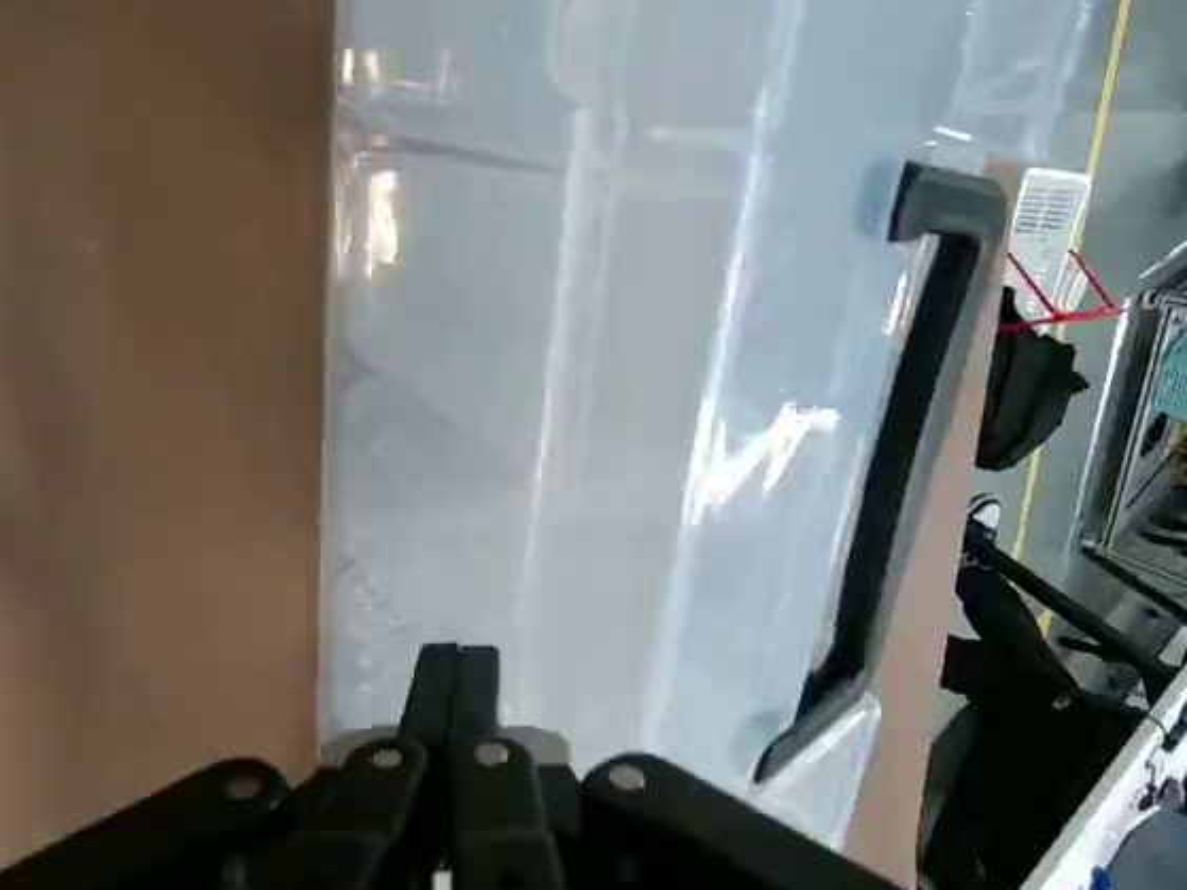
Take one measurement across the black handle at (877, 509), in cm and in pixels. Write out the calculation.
Real size ≈ 15.3 cm
Edge pixels: (825, 728), (959, 175)
Size in the image = √((959 − 825)² + (728 − 175)²) = 569 px
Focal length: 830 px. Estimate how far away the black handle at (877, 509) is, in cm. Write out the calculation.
Depth = focal length × real size / size in the image = 830 × 15.3 / 569 = 22.3 cm
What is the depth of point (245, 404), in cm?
20.7
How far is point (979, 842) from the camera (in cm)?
171.4
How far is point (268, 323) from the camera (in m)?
0.204
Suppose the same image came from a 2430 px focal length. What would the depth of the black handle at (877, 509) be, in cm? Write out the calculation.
Depth = focal length × real size / size in the image = 2430 × 15.3 / 569 = 65.3 cm
